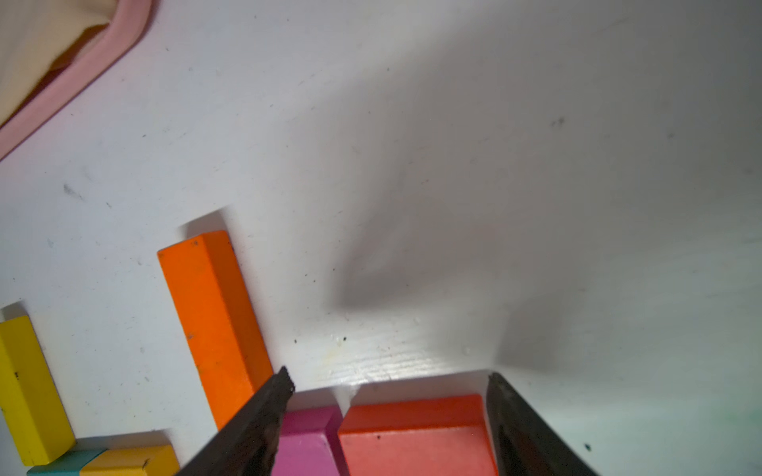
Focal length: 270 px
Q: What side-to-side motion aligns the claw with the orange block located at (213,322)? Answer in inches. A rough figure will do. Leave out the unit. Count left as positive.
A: 3
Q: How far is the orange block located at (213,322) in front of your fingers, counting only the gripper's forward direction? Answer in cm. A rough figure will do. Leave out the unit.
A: 3
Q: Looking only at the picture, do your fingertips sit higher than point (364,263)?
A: no
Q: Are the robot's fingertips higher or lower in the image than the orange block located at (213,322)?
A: lower
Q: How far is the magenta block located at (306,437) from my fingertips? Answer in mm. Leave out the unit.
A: 50
